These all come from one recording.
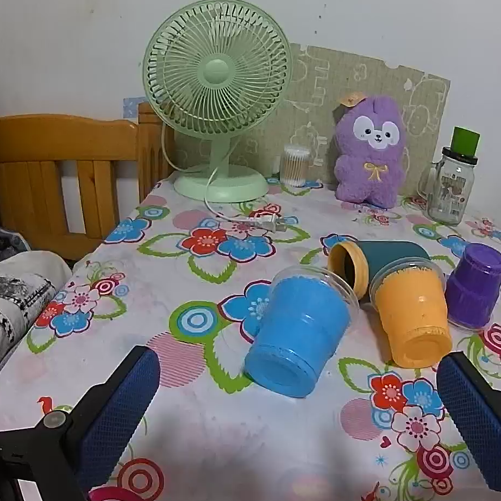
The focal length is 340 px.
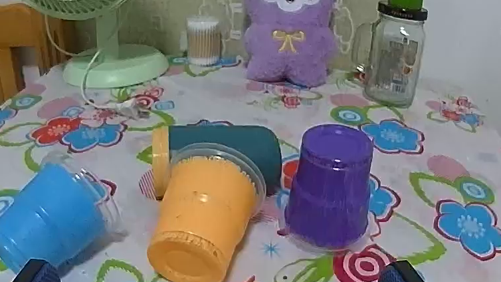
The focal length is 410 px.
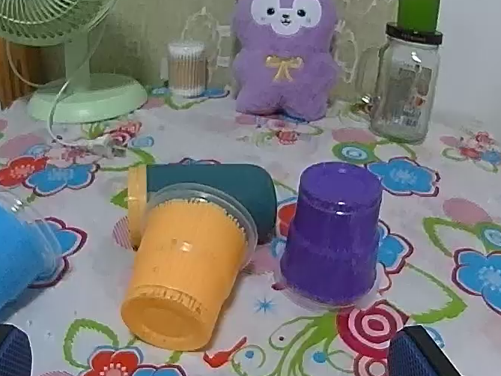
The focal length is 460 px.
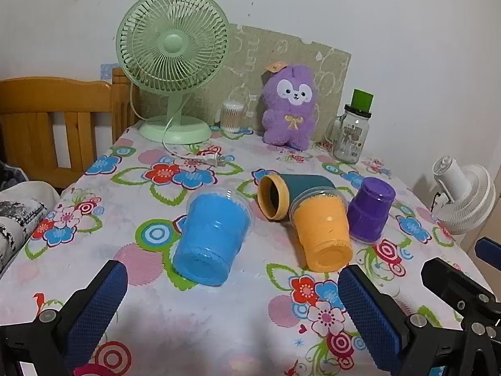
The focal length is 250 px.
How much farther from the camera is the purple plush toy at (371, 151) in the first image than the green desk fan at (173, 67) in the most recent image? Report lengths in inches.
6.4 in
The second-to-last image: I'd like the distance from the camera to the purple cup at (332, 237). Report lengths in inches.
10.7 in
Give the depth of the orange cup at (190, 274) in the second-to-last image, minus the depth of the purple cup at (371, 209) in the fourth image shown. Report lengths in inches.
-2.2 in
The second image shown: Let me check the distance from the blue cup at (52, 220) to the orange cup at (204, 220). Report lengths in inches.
4.0 in
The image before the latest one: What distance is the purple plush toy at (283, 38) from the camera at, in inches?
21.6 in
